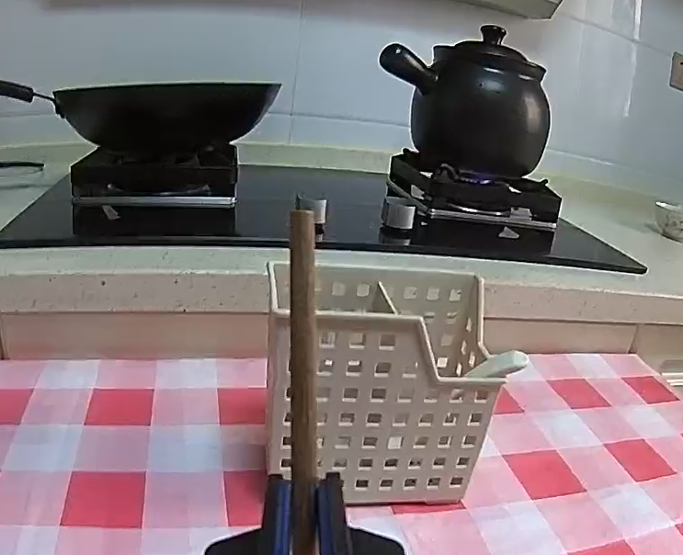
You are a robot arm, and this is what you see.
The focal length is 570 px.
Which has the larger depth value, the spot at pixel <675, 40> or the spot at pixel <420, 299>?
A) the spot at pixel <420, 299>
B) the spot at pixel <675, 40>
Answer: B) the spot at pixel <675, 40>
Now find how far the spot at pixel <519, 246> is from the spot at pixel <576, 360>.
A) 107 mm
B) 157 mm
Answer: B) 157 mm
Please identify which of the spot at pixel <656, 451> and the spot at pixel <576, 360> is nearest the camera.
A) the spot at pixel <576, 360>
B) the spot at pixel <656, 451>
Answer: B) the spot at pixel <656, 451>
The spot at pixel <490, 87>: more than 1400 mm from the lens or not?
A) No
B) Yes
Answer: A) No
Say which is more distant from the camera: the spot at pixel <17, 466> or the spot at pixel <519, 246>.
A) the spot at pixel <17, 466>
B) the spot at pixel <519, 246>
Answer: B) the spot at pixel <519, 246>
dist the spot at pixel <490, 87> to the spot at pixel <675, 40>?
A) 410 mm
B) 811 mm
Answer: B) 811 mm
